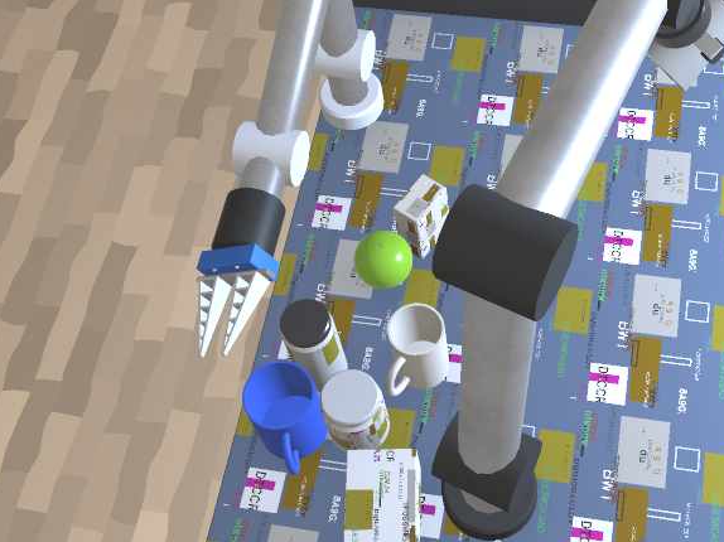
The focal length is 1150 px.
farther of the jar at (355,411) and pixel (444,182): Pixel (444,182)
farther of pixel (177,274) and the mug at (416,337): Pixel (177,274)
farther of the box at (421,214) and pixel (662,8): The box at (421,214)
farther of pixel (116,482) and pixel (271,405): Pixel (116,482)
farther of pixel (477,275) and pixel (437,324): Pixel (437,324)
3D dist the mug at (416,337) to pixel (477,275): 0.54 m
